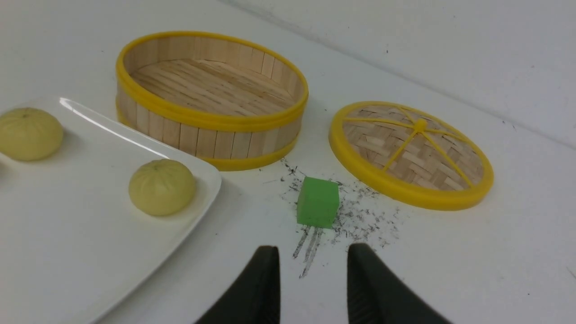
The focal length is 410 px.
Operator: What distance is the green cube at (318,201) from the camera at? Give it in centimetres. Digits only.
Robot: 38.9
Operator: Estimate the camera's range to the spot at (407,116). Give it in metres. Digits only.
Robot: 0.568
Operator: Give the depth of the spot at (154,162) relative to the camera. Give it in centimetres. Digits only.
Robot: 36.6
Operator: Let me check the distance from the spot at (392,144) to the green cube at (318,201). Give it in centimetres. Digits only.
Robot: 16.6
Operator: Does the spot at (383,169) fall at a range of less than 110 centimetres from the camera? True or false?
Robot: true
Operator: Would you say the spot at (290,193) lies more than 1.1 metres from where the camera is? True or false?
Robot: false
